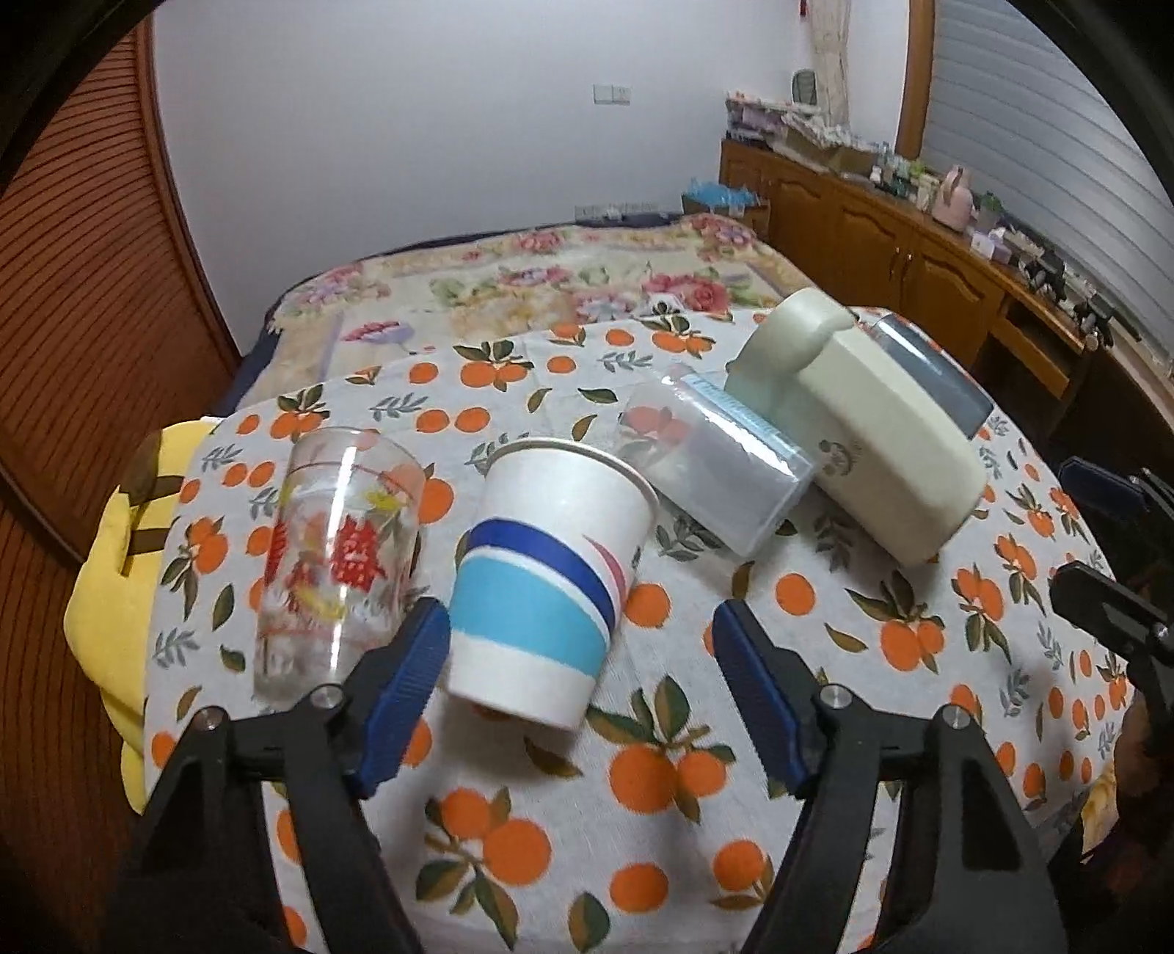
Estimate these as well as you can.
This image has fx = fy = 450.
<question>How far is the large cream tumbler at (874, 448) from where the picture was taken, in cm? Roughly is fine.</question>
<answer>About 17 cm</answer>
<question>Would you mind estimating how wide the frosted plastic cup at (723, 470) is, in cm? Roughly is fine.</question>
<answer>About 5 cm</answer>
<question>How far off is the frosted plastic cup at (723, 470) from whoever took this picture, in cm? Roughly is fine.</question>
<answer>About 17 cm</answer>
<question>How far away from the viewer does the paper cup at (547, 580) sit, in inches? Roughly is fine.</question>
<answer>About 5 in</answer>
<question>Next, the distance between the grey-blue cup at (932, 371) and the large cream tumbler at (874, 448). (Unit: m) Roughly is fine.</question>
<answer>About 0.12 m</answer>
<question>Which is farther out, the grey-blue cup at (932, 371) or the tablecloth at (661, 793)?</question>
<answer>The grey-blue cup</answer>
